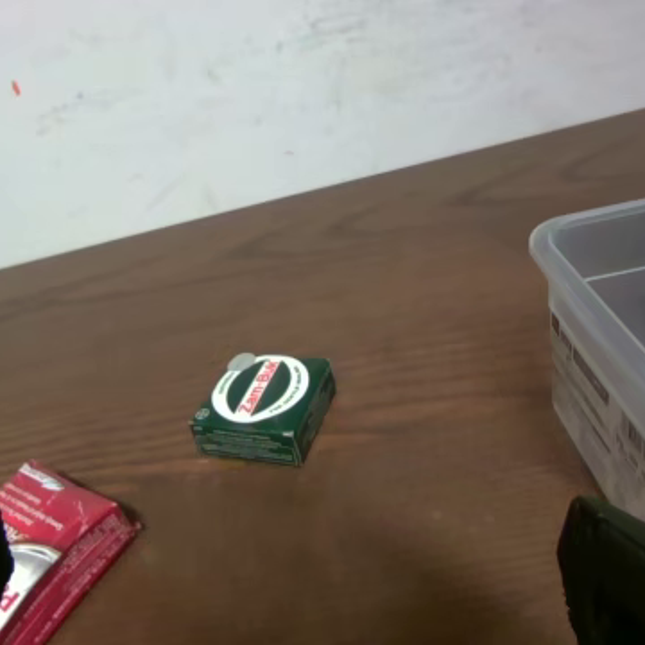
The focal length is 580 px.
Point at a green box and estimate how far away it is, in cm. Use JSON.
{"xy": [258, 418], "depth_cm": 31.1}
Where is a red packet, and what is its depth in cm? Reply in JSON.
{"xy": [72, 529], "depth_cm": 26.9}
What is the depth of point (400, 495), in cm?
28.2
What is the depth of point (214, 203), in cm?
60.9
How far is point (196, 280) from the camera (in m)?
0.51
